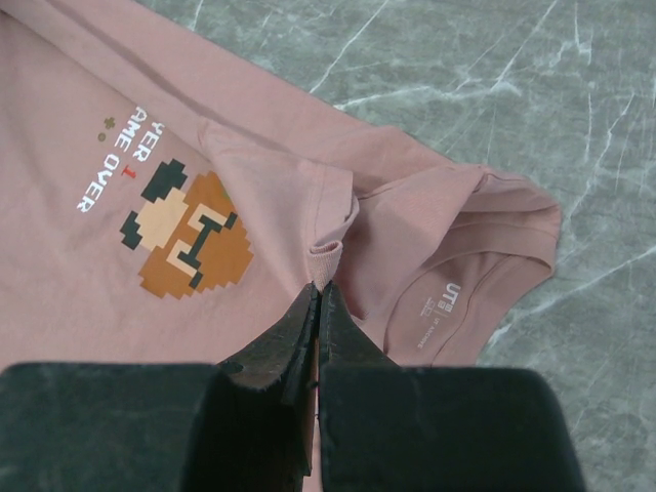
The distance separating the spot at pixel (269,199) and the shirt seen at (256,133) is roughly 0.123 metres.
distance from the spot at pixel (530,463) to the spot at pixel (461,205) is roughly 0.227 metres
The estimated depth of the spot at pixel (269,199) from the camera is 0.236 metres.
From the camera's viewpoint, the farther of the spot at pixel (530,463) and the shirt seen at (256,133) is the shirt seen at (256,133).
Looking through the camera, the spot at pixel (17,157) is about 0.353 metres away.
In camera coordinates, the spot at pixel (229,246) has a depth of 0.323 metres.
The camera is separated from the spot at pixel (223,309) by 0.316 metres.
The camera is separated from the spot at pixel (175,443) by 0.030 metres.
